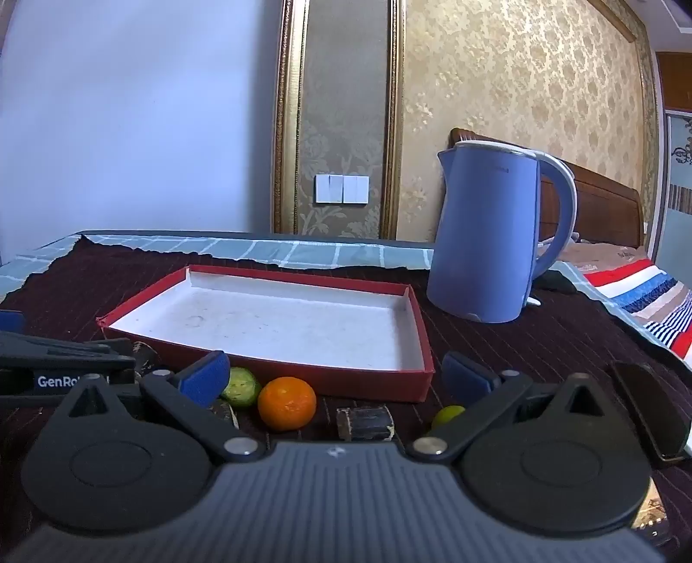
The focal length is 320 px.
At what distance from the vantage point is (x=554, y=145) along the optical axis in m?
1.201

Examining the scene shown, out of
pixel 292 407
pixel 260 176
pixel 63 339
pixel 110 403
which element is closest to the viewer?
pixel 110 403

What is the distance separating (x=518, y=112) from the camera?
1.105 metres

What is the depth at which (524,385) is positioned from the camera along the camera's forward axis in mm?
75

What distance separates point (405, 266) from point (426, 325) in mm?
223

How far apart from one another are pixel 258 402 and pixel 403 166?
1019 millimetres

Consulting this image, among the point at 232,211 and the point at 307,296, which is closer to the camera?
the point at 307,296

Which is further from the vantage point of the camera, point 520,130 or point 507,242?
point 520,130

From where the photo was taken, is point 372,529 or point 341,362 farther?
point 341,362

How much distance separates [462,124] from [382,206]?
18.76 inches

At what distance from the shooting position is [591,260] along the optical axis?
1.040 metres

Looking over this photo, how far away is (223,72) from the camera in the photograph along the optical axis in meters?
0.863

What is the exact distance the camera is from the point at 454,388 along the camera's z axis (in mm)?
110

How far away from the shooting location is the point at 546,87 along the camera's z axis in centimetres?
109.4

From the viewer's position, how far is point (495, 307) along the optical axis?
0.384m

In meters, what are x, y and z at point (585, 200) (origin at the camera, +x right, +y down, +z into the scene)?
(1.294, -0.388, 1.277)

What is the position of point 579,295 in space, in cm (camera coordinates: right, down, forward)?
(45.0, 3.8, 47.2)

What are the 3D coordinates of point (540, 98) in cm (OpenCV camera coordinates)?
(94.6, -81.5, 110.8)

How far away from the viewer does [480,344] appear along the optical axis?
0.336 metres

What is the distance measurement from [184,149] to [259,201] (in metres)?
0.319

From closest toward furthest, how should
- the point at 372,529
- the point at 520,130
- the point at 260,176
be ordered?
the point at 372,529 → the point at 260,176 → the point at 520,130

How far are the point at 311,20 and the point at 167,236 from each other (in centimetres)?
79.7

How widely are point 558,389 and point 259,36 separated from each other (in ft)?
3.850
